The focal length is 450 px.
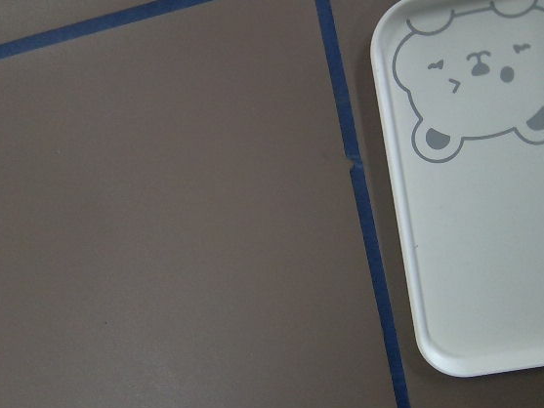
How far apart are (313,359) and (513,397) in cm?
15.2

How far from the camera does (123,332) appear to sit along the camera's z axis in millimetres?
357

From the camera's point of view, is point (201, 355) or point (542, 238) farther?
point (201, 355)

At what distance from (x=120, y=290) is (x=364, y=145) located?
216 mm

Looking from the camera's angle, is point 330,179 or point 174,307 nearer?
point 330,179

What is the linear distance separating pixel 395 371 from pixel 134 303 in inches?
8.15

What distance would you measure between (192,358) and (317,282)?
116 millimetres

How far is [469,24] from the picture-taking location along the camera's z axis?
305 mm

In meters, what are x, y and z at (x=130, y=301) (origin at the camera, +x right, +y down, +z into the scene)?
(-0.111, 0.076, 0.353)

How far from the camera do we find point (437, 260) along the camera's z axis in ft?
1.070

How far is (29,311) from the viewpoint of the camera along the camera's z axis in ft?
1.187

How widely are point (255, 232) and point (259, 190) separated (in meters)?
0.032

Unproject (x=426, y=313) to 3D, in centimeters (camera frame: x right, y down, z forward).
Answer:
(11.3, 8.0, 33.1)

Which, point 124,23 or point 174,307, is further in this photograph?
point 174,307

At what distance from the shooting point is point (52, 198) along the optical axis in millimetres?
348

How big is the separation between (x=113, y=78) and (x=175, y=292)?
0.165 meters

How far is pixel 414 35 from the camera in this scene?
0.309 metres

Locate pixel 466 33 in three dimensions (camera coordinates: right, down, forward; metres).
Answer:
(0.130, -0.114, 0.306)

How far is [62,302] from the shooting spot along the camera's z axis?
35.8 cm

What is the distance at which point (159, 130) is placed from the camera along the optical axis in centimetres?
33.4

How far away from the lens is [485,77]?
12.16 inches
